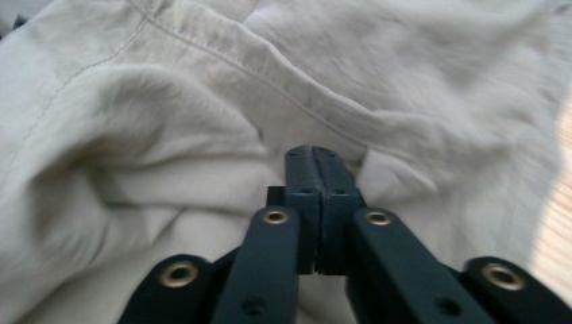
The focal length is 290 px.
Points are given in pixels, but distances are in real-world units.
Quick check: how far is the spot at pixel (296, 201) from the spot at pixel (373, 195)?
Answer:
47 mm.
So which is further, the spot at pixel (290, 220) or the spot at pixel (565, 212)?
Answer:
The spot at pixel (565, 212).
Could you estimate how far the spot at pixel (296, 201) is from the camera?
Answer:
82 mm.
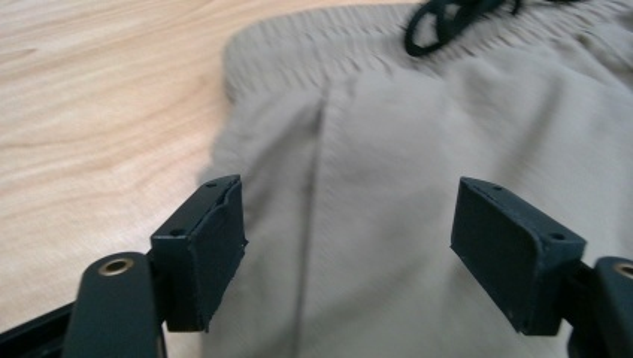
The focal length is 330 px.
Quick check: how far is the spot at pixel (185, 20) from the spot at pixel (471, 160)?
Answer:
170 mm.
So which is further, the spot at pixel (508, 206) or the spot at pixel (471, 160)?
Answer:
The spot at pixel (471, 160).
Could you estimate how far the spot at pixel (185, 20) is from the camera?
Answer:
185 mm.
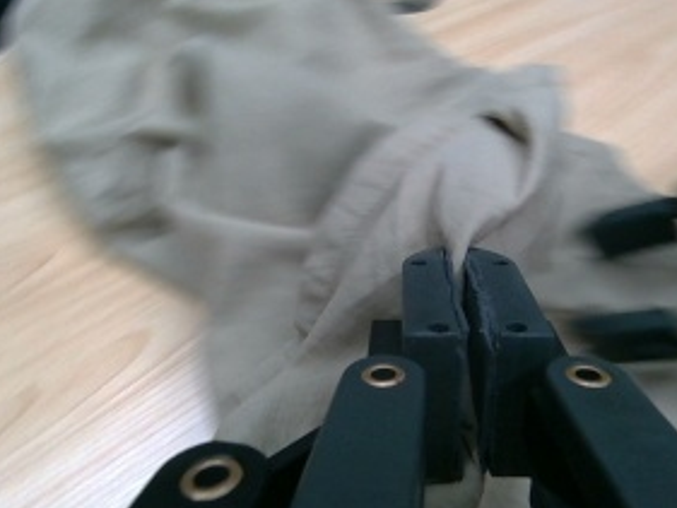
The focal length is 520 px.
Quick check: how far is the spot at pixel (560, 396) from the spot at pixel (136, 54)?
Answer:
331 mm.
So which is further, the spot at pixel (304, 75) or the spot at pixel (249, 386)?
Answer:
The spot at pixel (304, 75).
Could you estimate how far the spot at pixel (99, 46) is from the camera?
Answer:
334 mm.
